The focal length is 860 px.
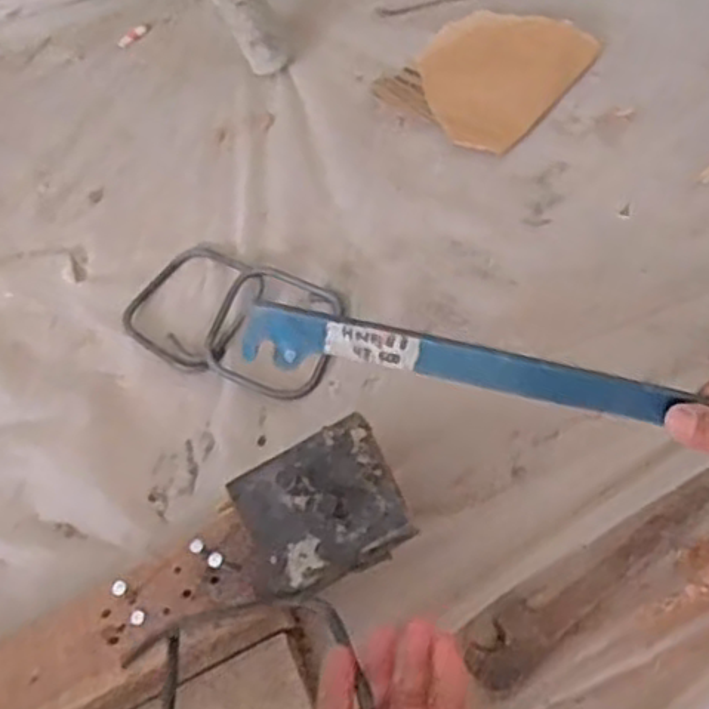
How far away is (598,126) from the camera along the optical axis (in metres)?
0.743

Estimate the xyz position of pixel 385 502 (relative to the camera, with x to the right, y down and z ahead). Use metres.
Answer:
(0.020, 0.087, 0.534)

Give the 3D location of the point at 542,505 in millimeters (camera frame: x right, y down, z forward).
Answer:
(134, 106, 617)

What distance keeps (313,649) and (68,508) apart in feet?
0.693

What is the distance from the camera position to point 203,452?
68.0 cm

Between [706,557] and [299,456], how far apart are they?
28.6cm

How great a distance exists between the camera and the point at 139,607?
0.551 meters

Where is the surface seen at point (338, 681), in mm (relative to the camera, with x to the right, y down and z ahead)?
(-6, 171, 485)

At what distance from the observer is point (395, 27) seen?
2.658 ft

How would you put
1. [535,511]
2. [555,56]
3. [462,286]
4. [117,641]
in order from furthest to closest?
[555,56], [462,286], [535,511], [117,641]

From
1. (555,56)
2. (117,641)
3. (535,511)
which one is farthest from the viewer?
(555,56)

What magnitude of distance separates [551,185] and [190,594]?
0.424 metres

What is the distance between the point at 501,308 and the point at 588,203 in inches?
4.96

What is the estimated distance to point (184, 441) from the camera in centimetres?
68.5

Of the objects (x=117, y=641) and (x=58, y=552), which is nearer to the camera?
(x=117, y=641)

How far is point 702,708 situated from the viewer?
21.78 inches

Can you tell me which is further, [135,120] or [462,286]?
[135,120]

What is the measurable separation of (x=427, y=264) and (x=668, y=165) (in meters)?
0.231

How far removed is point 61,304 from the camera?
75.0 centimetres

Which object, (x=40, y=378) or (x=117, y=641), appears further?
(x=40, y=378)

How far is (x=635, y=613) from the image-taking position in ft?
1.899

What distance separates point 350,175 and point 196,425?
9.71 inches

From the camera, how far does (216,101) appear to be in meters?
0.812
